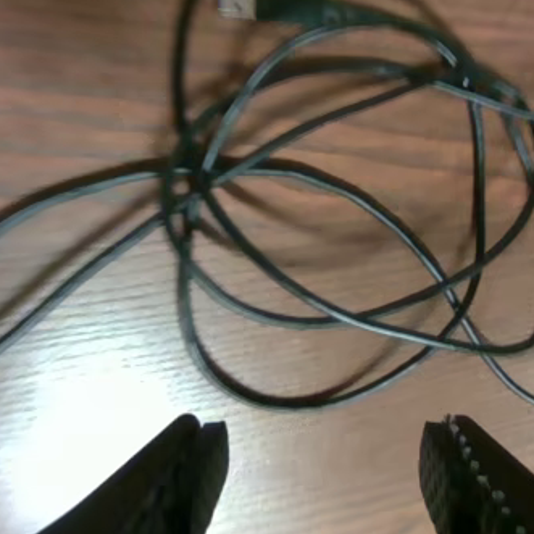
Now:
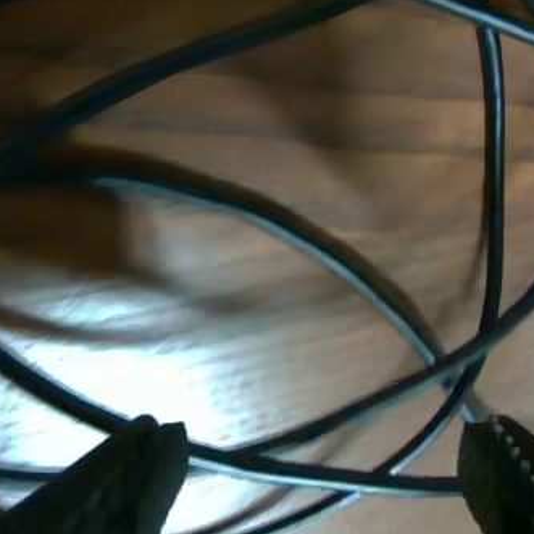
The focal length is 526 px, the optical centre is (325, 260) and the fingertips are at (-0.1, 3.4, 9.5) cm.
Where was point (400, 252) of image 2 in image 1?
[425, 226]
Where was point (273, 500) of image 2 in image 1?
[364, 373]
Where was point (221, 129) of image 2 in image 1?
[338, 151]
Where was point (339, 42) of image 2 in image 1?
[397, 109]
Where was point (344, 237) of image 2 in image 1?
[396, 214]
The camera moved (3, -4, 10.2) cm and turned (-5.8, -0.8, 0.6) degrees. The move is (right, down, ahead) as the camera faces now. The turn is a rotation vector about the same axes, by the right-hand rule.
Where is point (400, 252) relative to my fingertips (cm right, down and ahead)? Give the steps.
Match in image 1: (425, 226)
Lens distortion: small
With the camera's turn undone = (425, 226) rotated by (5.8, 0.8, -0.6) degrees = (433, 171)
Shift in y = 171 - 252 = -81 px
Pixels from centre = 171 - 260 = -89 px
Depth = (focal length * move down - pixels from centre * move ahead) / shift = (526 * (-4) - (-89) * 10.2) / (-81) = (-2104 - (-907.8)) / (-81) = -1196.2 / (-81) = 14.8 cm
Right of the camera = (x - centre x) * depth / focal length = (400 - 325) * 14.8 / 526 = 2.1 cm
Down from the camera = (y - centre y) * depth / focal length = (252 - 260) * 14.8 / 526 = -0.2 cm
From the fingertips = (right, down, depth) - fingertips = (2.1, -0.2, 14.8) - (-0.1, 3.4, 9.5) = (2.2, -3.6, 5.3) cm
Would the fingertips close on that exact spot? no
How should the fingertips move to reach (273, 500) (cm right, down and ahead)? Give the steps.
Match in image 1: (364, 373)
Lens distortion: small
With the camera's turn undone = (364, 373) rotated by (5.8, 0.8, -0.6) degrees = (372, 318)
Shift in y = 318 - 500 = -182 px
Pixels from centre = 318 - 260 = 58 px
Depth = (focal length * move down - pixels from centre * move ahead) / shift = (526 * (-4) - 58 * 10.2) / (-182) = (-2104 - 591.6) / (-182) = -2695.6 / (-182) = 14.8 cm
Right of the camera = (x - centre x) * depth / focal length = (273 - 325) * 14.8 / 526 = -1.5 cm
Down from the camera = (y - centre y) * depth / focal length = (500 - 260) * 14.8 / 526 = 6.8 cm
From the fingertips = (right, down, depth) - fingertips = (-1.5, 6.8, 14.8) - (-0.1, 3.4, 9.5) = (-1.4, 3.4, 5.3) cm
Would the fingertips close on that exact spot? no
